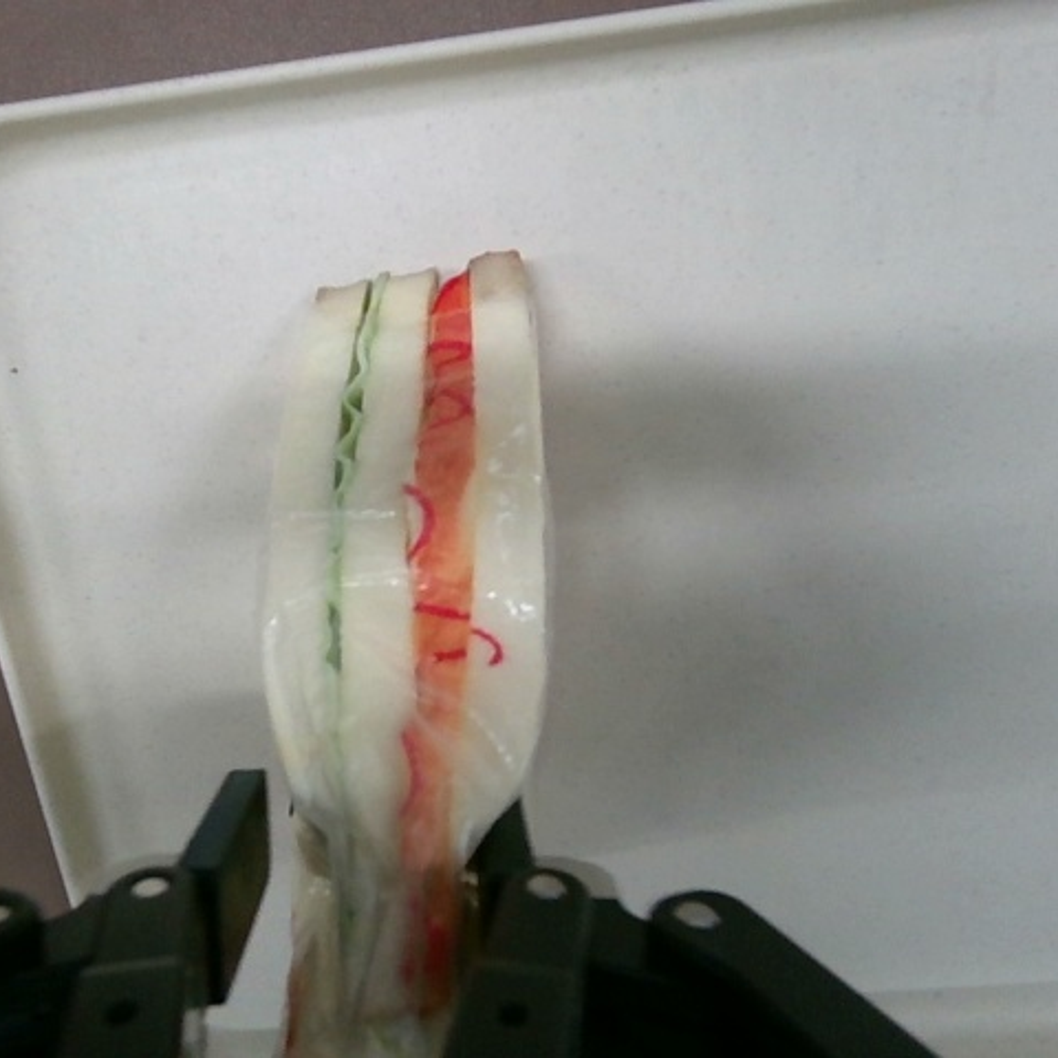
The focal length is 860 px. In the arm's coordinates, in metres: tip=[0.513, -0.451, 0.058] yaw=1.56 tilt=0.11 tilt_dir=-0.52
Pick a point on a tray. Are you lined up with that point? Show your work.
Tray: pixel (825, 236)
Where the gripper would land: (374, 814)
Error right in the picture ≈ 0.094 m
Error up in the picture ≈ 0.107 m
Picture right, in the arm's axes = (cos(yaw), sin(yaw)) = (cos(1.56), sin(1.56)) = (0.011, 1.000)
Picture up, in the arm's axes = (-sin(yaw), cos(yaw)) = (-1.000, 0.011)
Move = error right × picture right + error up × picture up = 0.094 × (0.011, 1.000) + 0.107 × (-1.000, 0.011) = (-0.106, 0.095) m
New position = tip + move = (0.513, -0.451) + (-0.106, 0.095) = (0.407, -0.356) m
Length of the move = √((-0.106)² + 0.095²) = 0.142 m
Lined up (within 0.02 m)? 0.142 ≥ 0.02, so no
